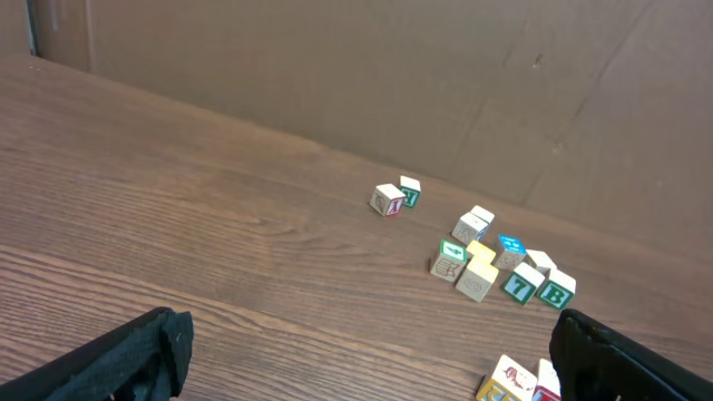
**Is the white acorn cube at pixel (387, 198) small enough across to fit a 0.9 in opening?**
no

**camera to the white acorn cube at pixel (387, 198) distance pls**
Somewhere near 0.466 m.

